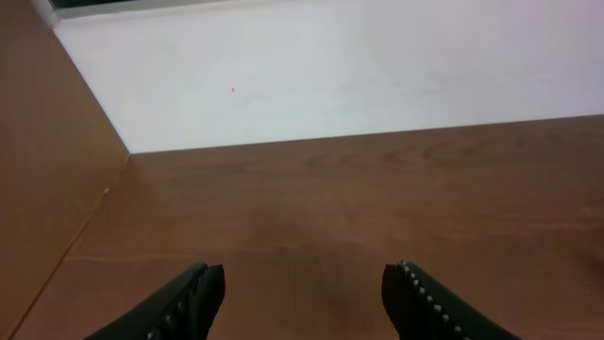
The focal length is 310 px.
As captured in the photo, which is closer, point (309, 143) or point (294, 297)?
point (294, 297)

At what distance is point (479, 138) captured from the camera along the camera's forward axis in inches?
31.23

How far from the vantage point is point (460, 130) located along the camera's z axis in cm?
82.4

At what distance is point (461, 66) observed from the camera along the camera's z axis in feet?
2.367

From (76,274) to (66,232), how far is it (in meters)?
0.110

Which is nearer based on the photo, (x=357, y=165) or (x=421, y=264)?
(x=421, y=264)

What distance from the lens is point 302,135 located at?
33.62 inches

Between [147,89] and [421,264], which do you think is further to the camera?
[147,89]

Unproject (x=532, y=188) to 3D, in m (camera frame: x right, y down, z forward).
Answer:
(0.494, 0.039, 0.657)

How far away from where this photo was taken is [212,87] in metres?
0.757

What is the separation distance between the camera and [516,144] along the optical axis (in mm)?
761

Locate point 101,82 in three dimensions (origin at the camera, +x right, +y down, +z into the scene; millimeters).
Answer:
(-498, -215, 746)

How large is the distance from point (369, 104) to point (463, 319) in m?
0.764

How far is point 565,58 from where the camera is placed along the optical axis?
0.709 metres

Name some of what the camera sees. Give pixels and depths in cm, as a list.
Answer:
- brown side board (38,142): 61.6 cm

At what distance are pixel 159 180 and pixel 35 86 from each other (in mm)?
319

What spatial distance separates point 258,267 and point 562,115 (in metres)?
0.880

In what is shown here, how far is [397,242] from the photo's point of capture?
596mm
